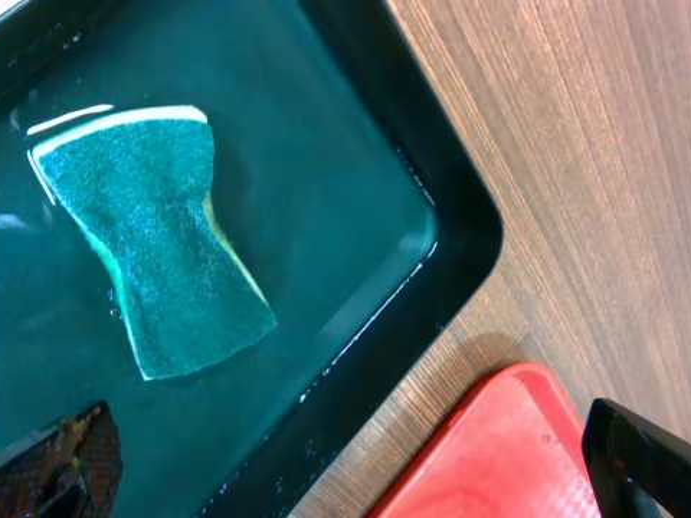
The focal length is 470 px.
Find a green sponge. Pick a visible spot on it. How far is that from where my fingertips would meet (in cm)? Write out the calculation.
Where the fingertips would meet: at (347, 426), depth ≈ 9.5 cm
Green sponge: at (125, 166), depth ≈ 14.7 cm
Ahead = object depth - fingertip depth = 14.7 - 9.5 = 5.2 cm
Right of the fingertips ≈ -7.0 cm
Down from the fingertips ≈ -6.4 cm
Distance = sqrt(ahead^2 + right^2 + down^2) = sqrt(5.2^2 + (-7.0)^2 + (-6.4)^2) = 10.8 cm
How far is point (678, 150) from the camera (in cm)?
36.6
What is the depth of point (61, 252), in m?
0.167
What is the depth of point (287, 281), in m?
0.216
